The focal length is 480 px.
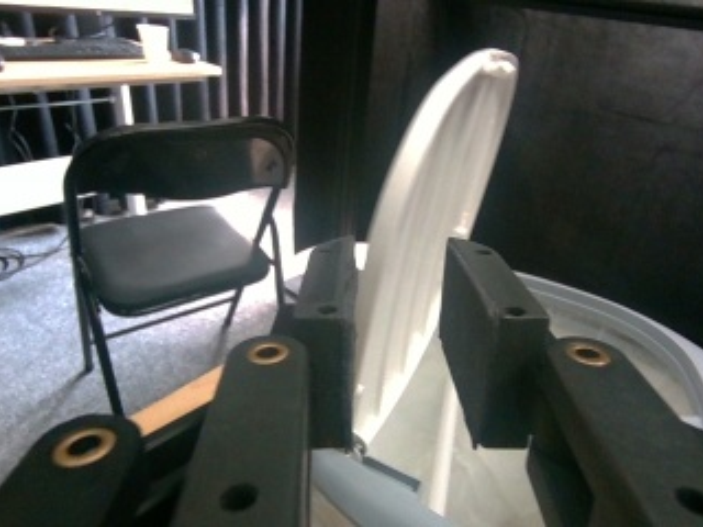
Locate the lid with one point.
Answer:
(440, 187)

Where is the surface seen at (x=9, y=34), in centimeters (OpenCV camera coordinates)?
(-110.4, -74.2, 152.7)

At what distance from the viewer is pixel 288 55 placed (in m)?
2.338

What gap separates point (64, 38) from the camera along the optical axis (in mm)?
1577

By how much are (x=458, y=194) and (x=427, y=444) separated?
0.567 feet

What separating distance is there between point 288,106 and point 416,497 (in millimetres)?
2507

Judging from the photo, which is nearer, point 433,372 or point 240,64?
point 433,372

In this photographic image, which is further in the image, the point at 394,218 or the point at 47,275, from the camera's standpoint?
the point at 47,275

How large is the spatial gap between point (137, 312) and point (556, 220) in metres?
1.047

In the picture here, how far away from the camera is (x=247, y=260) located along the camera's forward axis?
106.1 centimetres

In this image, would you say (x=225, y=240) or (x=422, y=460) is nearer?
(x=422, y=460)

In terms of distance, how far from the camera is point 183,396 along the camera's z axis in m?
0.500

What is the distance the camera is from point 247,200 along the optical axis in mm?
1958

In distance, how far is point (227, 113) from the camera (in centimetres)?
221.9

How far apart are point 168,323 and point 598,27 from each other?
1.404 meters

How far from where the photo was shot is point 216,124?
2.643 ft

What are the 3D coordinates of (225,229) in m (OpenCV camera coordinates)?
(-0.309, -0.083, 1.166)

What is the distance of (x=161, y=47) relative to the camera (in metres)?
1.380
